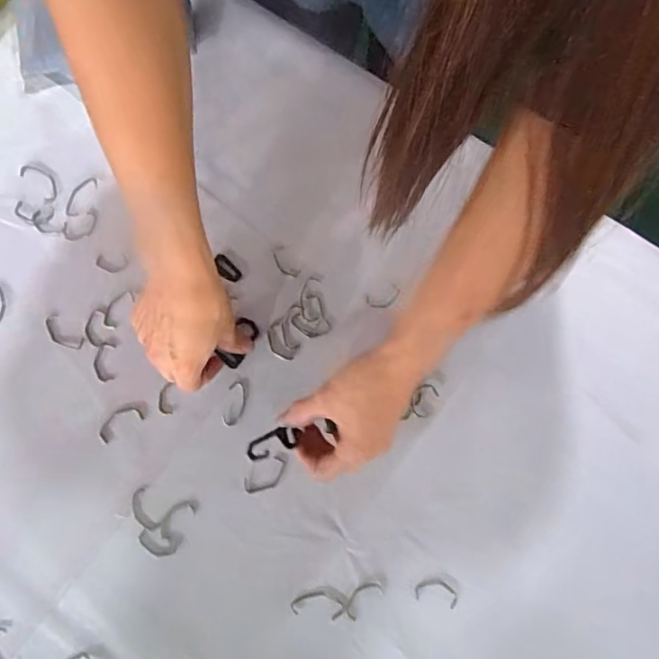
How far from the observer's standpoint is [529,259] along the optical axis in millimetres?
305

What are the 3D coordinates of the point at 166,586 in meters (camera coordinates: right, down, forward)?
(-0.130, 0.202, 0.425)

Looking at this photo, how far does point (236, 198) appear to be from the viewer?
480 millimetres

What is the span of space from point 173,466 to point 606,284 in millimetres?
411

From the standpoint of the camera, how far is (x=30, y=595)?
0.422m

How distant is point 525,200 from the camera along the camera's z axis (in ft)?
0.946

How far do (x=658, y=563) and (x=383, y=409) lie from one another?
0.264 m

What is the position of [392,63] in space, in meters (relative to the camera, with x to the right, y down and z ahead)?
(0.061, -0.263, 0.503)

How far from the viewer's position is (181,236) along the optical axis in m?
0.336

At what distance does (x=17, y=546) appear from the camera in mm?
428

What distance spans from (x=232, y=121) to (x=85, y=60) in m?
0.215

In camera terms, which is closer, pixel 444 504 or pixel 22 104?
pixel 444 504

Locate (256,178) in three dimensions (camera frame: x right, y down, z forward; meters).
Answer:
(-0.069, -0.142, 0.481)

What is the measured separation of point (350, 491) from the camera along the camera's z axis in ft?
1.438

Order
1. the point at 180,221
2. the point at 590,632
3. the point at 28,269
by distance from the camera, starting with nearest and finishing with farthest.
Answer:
the point at 180,221 → the point at 590,632 → the point at 28,269

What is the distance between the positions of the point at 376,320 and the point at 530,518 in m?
0.205

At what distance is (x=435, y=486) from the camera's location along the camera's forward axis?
444mm

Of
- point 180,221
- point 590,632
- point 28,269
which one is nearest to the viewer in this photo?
point 180,221

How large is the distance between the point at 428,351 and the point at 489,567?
20.5 cm

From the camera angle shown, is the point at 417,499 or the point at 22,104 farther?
the point at 22,104

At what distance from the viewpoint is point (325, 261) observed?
46.9cm

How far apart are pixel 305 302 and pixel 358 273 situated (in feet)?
0.180

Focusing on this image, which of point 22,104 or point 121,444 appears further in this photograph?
point 22,104
